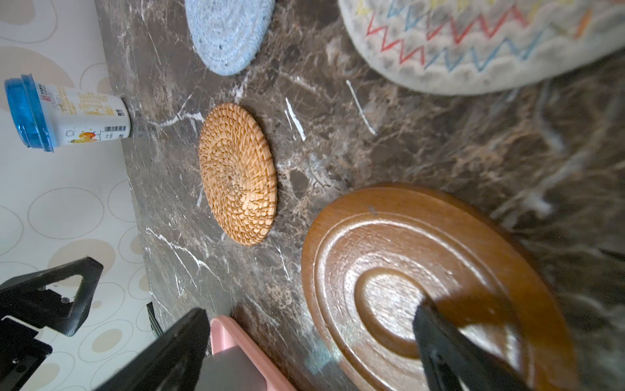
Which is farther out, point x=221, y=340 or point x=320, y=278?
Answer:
Point x=221, y=340
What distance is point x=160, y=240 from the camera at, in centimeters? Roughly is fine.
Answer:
38 cm
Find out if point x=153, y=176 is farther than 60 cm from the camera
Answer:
No
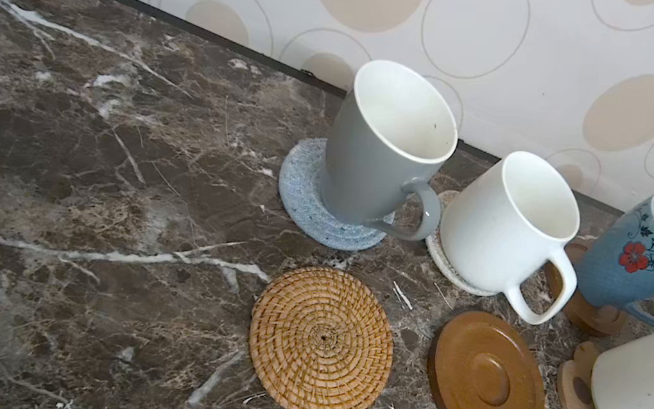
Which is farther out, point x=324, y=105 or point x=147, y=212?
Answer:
Point x=324, y=105
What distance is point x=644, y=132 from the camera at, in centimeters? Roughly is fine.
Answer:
49 cm
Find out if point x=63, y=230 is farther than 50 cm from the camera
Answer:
No
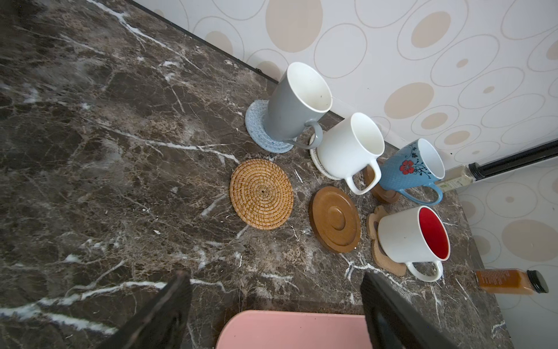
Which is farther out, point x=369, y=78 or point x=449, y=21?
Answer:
Point x=369, y=78
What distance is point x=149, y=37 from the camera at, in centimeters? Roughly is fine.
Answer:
31 cm
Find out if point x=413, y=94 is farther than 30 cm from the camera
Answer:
Yes
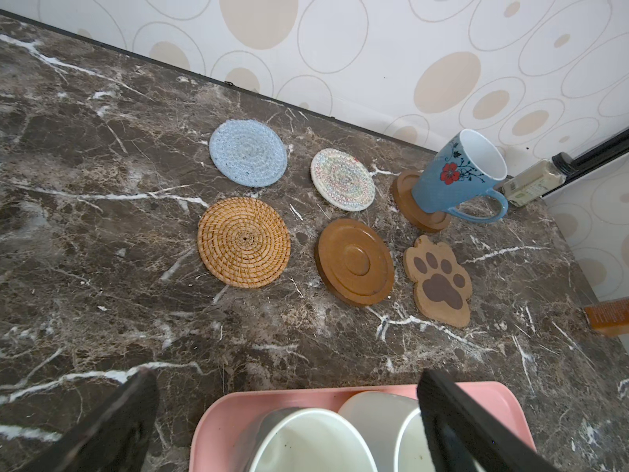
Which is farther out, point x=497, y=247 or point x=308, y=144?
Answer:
Point x=497, y=247
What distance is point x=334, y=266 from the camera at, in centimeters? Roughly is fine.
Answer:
32 cm
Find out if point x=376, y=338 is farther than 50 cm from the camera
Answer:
No
